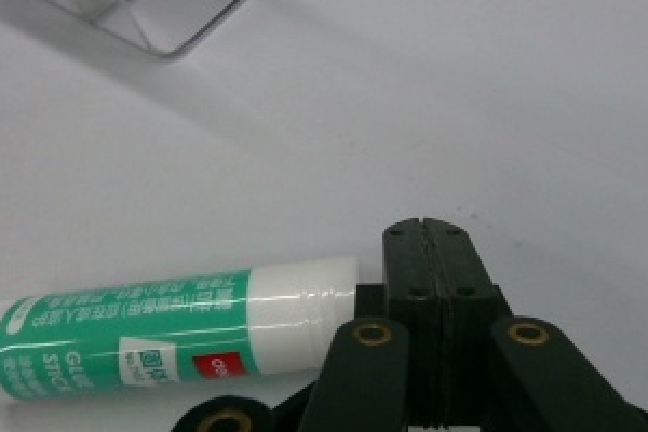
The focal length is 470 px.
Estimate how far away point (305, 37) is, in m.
0.179
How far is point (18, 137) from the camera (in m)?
0.162
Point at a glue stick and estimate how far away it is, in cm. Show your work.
Location: (243, 322)
Edge pixels: (137, 283), (149, 386)
Apparent size = √((149 - 137)² + (386 - 283)²) = 104 px
Actual size ≈ 2.4 cm
Depth = focal length × actual size / apparent size = 470 × 2.4 / 104 = 10.8 cm
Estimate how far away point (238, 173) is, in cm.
15.1
